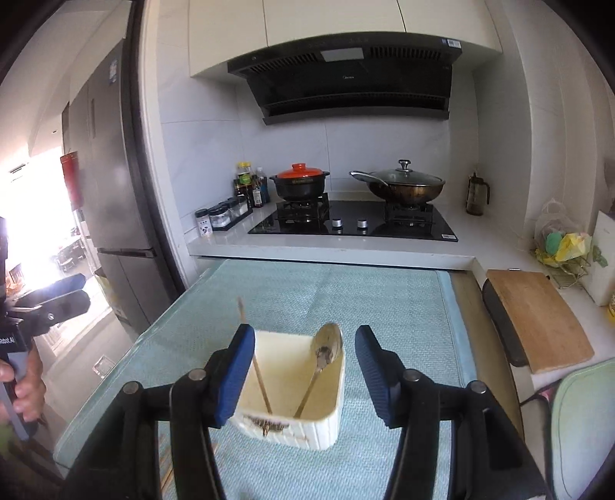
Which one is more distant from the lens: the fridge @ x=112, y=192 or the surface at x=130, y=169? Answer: fridge @ x=112, y=192
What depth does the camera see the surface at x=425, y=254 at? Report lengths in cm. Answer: 61.3
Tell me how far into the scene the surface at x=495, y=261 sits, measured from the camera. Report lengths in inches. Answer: 20.4
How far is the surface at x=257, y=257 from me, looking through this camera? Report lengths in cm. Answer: 78.9
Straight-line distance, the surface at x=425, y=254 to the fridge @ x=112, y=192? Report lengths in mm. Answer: 1322
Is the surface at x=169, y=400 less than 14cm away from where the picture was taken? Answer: yep
